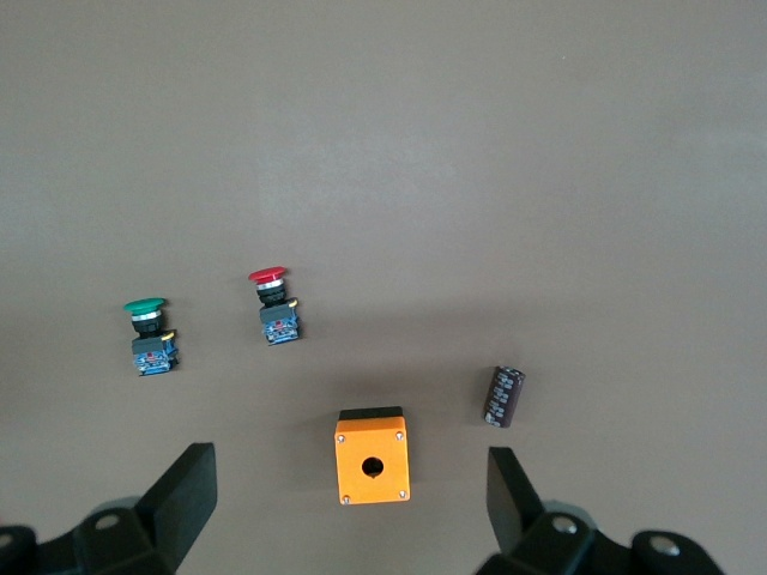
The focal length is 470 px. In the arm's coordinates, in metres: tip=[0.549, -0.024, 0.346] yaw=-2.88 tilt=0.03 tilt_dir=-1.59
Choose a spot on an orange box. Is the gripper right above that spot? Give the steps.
Orange box: at (372, 436)
Where the gripper would land: (370, 317)
Gap right in the image: about -0.001 m
Gap up in the image: about -0.115 m
Image right, in the arm's axes = (cos(yaw), sin(yaw)) = (cos(-2.88), sin(-2.88)) = (-0.966, -0.259)
Image up, in the arm's axes = (-sin(yaw), cos(yaw)) = (0.259, -0.966)
Move = gap right * image right + gap up * image up = -0.001 * (-0.966, -0.259) + (-0.115) * (0.259, -0.966) = (-0.029, 0.111) m
Goal = tip + move = (0.549, -0.024) + (-0.029, 0.111) = (0.520, 0.087) m
Distance to move = sqrt((-0.029)^2 + 0.111^2) = 0.115 m
Lined up (within 0.02 m)? 0.115 >= 0.02, so no
